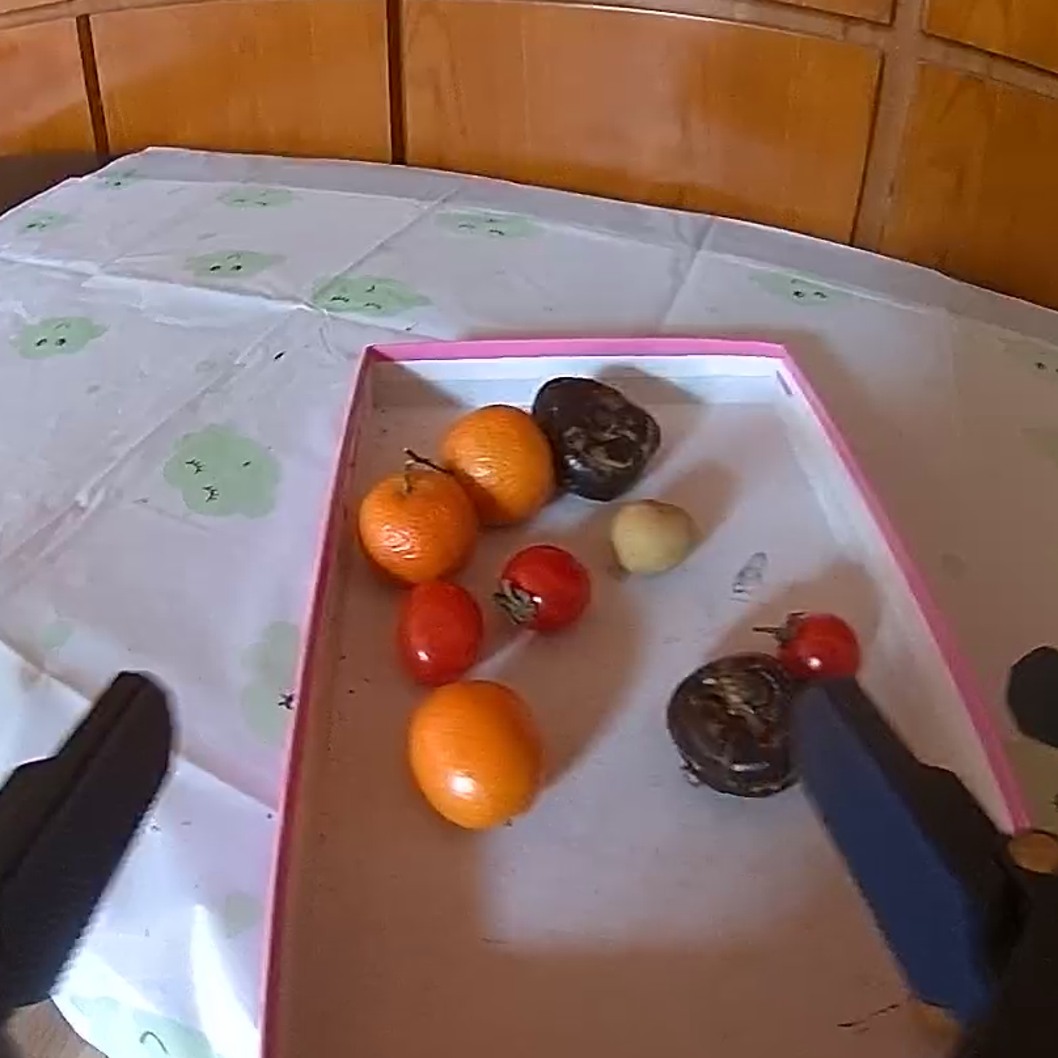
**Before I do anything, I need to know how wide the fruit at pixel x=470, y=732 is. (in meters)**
0.033 m

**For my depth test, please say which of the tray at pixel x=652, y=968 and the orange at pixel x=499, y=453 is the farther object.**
the orange

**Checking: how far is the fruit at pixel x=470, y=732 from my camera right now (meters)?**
0.190 m

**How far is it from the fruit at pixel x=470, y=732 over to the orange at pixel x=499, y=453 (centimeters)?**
11.0 cm

